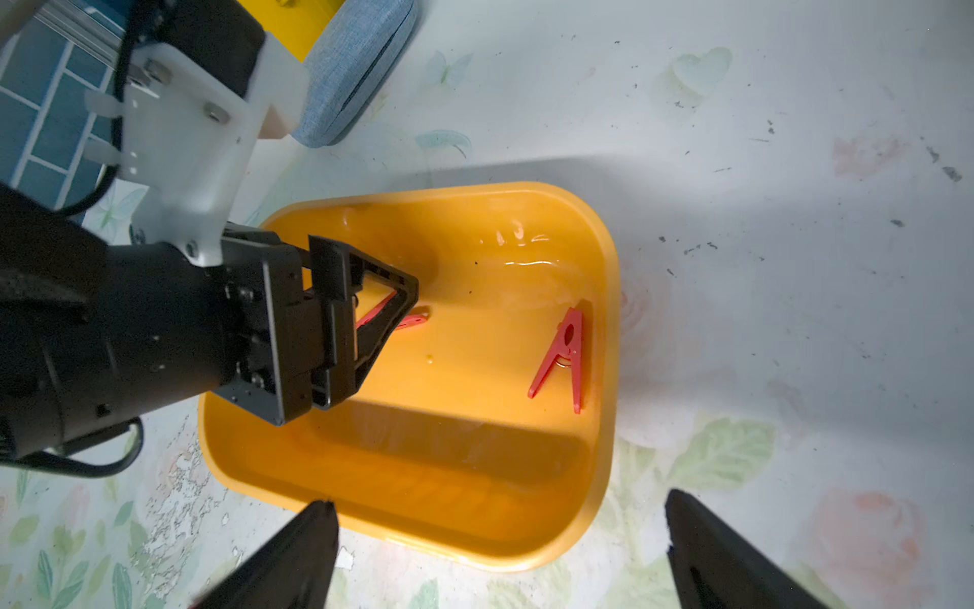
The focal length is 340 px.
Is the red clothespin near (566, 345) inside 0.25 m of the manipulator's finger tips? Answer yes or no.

Yes

